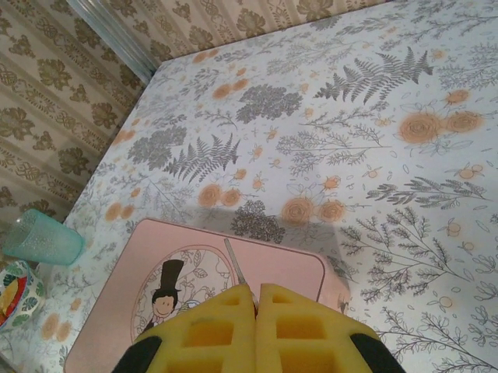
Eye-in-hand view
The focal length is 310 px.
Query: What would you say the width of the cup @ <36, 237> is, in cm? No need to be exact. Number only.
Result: 7
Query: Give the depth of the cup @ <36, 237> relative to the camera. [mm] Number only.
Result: 465
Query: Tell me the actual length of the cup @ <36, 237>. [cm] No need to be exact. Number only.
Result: 11
